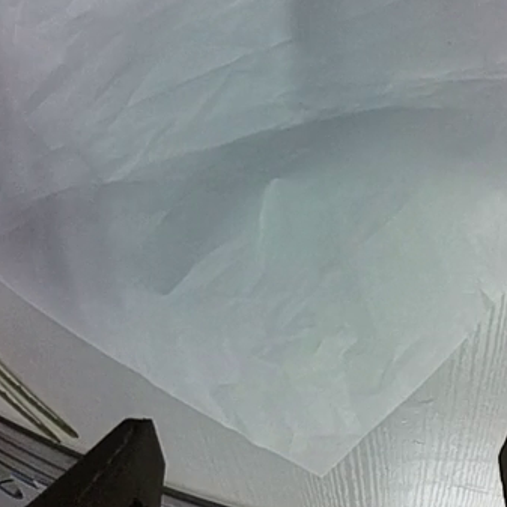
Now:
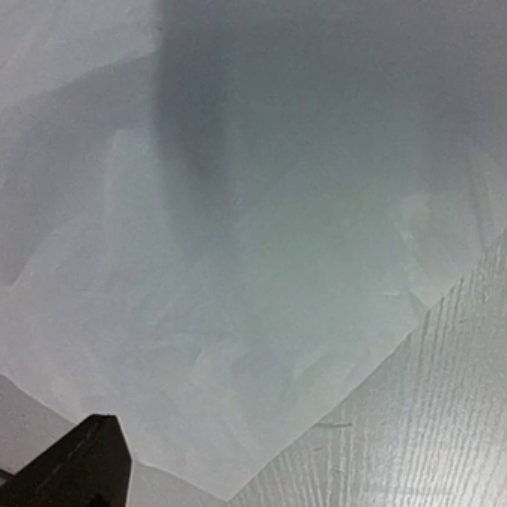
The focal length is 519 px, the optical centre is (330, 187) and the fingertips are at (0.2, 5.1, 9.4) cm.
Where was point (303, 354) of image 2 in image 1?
[402, 340]
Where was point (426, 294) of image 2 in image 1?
[492, 292]
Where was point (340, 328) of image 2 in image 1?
[430, 320]
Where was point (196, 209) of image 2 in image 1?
[331, 235]
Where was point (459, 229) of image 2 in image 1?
out of view
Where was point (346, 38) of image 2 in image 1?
[438, 119]
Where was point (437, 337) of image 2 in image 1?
[499, 326]
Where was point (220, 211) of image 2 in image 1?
[349, 236]
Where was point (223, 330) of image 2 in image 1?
[341, 324]
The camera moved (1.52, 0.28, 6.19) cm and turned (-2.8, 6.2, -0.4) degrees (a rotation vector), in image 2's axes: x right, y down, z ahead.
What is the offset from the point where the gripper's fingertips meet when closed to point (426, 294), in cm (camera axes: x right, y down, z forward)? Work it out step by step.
In image 1: (492, 292)
Lens distortion: too large to triangulate
Depth: about 14.6 cm
Right of the camera = (x - centre x) * depth / focal length = (426 - 330) * 14.6 / 519 = 2.7 cm
Down from the camera = (y - centre y) * depth / focal length = (294 - 187) * 14.6 / 519 = 3.0 cm
Offset = (right, down, depth) - fingertips = (2.7, 3.0, 14.6) - (0.2, 5.1, 9.4) = (2.5, -2.1, 5.2) cm
Between the fingers? no
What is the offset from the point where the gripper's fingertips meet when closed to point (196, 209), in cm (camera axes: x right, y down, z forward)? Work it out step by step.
In image 1: (331, 235)
Lens distortion: small
With the camera's turn undone = (331, 235) rotated by (2.8, -6.2, 0.4) degrees = (274, 209)
Shift in x = 274 - 196 = 78 px
Pixels from centre = 274 - 330 = -56 px
Depth = (focal length * move right - pixels from centre * move ahead) / shift = (519 * 1.52 - (-56) * 6.19) / 78 = (788.88 - (-346.64)) / 78 = 1135.52 / 78 = 14.6 cm
Right of the camera = (x - centre x) * depth / focal length = (196 - 330) * 14.6 / 519 = -3.8 cm
Down from the camera = (y - centre y) * depth / focal length = (209 - 187) * 14.6 / 519 = 0.6 cm
Offset = (right, down, depth) - fingertips = (-3.8, 0.6, 14.6) - (0.2, 5.1, 9.4) = (-4.0, -4.5, 5.2) cm
Between the fingers? no
